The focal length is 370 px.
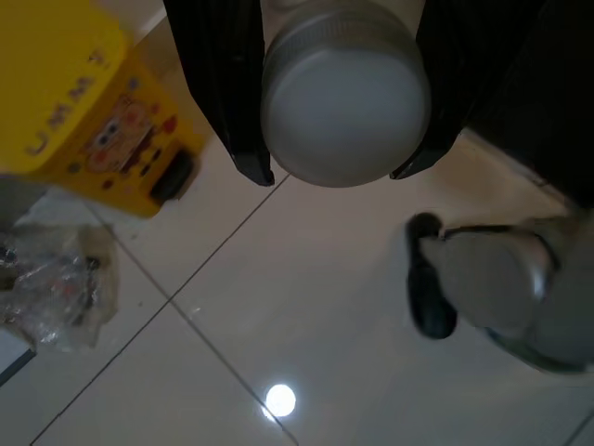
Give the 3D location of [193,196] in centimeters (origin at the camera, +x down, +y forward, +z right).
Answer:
(-5.2, 67.1, -18.6)

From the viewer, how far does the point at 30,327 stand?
623mm

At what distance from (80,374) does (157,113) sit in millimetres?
451

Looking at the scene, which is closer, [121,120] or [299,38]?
[299,38]

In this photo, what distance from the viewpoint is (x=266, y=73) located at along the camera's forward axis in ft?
0.24

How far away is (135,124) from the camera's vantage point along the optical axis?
51.6 cm

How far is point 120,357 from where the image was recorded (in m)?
0.62

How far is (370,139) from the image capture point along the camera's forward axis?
80 mm

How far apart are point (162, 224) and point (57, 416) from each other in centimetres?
36.0

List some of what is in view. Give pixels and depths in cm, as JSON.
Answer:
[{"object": "white-capped container", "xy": [344, 93], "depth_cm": 7.2}, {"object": "plastic bag", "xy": [55, 288], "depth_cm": 63.4}, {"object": "yellow box", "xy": [74, 102], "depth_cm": 44.6}]

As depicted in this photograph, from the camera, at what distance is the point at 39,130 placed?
44.2 cm

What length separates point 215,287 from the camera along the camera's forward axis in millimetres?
622

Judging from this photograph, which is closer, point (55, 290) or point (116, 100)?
point (116, 100)

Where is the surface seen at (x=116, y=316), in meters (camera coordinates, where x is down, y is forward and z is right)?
(0.156, 0.631, -0.309)

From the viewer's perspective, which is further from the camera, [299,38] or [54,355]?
[54,355]

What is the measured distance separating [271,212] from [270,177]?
1.760 ft

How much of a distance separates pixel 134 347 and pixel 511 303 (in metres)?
0.57

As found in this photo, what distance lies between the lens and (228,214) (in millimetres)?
653
